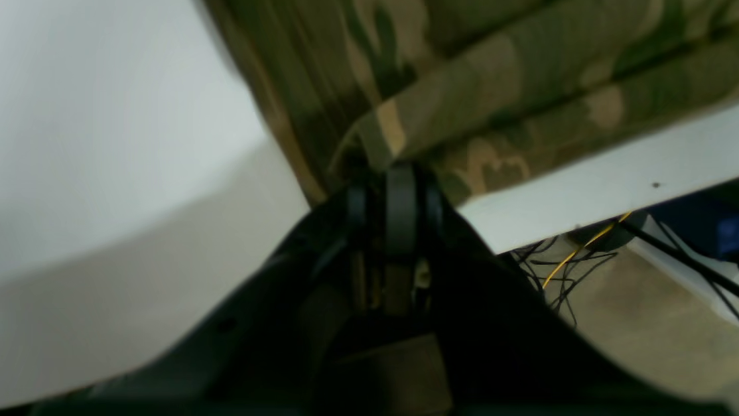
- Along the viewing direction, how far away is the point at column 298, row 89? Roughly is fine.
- Close to 16 cm.
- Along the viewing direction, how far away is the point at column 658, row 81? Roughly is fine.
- Close to 15 cm.
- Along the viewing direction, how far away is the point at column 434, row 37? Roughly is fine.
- Close to 14 cm.
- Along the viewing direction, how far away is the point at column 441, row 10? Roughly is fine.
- Close to 14 cm.
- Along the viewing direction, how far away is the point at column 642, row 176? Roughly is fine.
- Close to 17 cm.
